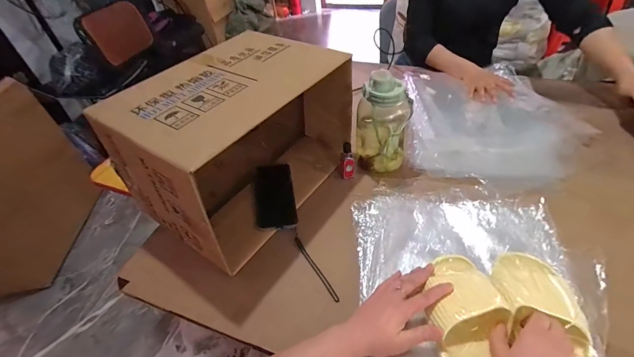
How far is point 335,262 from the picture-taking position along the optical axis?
62.9cm

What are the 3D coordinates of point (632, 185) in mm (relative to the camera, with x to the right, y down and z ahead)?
(614, 13, 623)

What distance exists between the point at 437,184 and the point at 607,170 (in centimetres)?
35.5

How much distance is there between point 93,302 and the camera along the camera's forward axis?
1301 mm

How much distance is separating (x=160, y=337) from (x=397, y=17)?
1.572m

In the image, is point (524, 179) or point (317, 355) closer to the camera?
point (317, 355)

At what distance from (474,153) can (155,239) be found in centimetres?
70.0

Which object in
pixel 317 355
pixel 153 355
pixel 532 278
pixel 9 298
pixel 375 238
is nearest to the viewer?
pixel 317 355

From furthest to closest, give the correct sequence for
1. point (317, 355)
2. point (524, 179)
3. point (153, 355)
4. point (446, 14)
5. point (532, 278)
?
1. point (153, 355)
2. point (446, 14)
3. point (524, 179)
4. point (532, 278)
5. point (317, 355)

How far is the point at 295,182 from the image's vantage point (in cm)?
68.5

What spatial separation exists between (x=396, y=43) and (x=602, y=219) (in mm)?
1086

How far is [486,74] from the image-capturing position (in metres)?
0.960

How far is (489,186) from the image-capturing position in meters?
0.643

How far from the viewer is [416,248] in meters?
0.566

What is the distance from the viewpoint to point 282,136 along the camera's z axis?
0.718 meters

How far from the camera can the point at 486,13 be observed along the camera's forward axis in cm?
98.9

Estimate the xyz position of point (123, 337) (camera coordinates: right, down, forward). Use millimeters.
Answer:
(-752, 618, 1245)

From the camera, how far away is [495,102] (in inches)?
33.26

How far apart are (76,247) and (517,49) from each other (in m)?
2.885

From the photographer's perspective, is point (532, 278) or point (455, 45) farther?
point (455, 45)

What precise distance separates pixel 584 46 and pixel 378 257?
79.2 cm

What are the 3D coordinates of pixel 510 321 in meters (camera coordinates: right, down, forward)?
(0.259, 0.191, 0.429)

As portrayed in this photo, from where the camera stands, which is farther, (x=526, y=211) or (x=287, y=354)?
(x=526, y=211)
